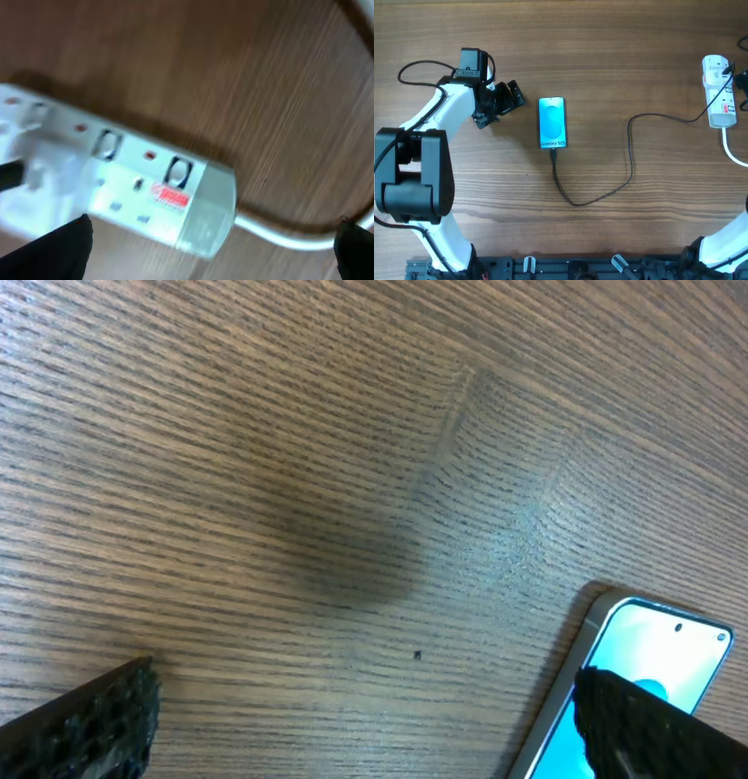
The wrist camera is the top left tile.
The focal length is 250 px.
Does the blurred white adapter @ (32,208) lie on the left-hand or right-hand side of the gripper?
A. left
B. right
A
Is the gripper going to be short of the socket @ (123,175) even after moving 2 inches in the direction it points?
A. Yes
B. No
A
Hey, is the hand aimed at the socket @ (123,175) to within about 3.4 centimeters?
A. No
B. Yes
A
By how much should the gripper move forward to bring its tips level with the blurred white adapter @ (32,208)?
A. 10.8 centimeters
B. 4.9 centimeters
B
